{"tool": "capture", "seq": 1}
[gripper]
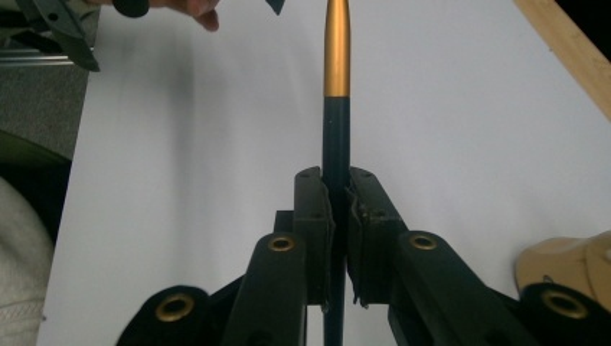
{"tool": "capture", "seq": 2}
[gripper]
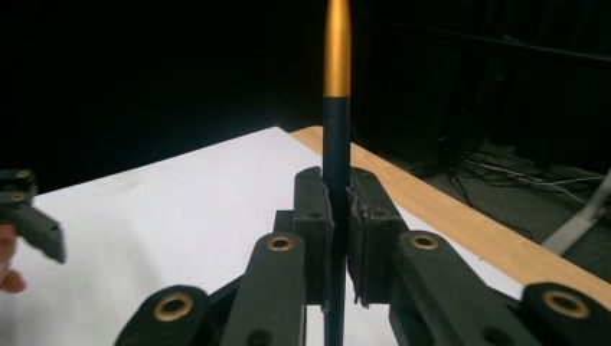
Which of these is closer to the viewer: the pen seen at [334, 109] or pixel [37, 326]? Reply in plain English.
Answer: the pen seen at [334, 109]
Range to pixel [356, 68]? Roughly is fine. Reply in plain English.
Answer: Pixel [356, 68] sits about 138cm away.
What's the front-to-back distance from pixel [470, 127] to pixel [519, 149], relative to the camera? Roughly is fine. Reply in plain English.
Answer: Just about 45cm.
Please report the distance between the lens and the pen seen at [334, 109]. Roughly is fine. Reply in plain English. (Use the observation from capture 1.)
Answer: It's about 9cm away.
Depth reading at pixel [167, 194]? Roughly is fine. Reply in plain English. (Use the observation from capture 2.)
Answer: Roughly 41cm.
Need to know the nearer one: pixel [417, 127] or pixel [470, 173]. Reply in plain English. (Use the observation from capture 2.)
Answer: Pixel [417, 127], I think.
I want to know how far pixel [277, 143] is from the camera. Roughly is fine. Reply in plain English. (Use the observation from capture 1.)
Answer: I'd say 27cm.
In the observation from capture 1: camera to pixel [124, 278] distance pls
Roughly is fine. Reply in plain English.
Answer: 21cm, roughly.
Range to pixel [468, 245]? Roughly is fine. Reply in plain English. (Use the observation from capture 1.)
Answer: About 24cm.
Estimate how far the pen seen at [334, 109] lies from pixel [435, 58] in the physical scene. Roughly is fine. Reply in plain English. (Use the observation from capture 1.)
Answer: Straight line: 30cm.
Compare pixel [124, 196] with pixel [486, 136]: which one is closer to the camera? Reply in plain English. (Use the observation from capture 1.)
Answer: It's pixel [124, 196].
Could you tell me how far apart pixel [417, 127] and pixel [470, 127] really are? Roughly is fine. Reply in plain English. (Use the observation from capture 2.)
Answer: I'd say 23cm.
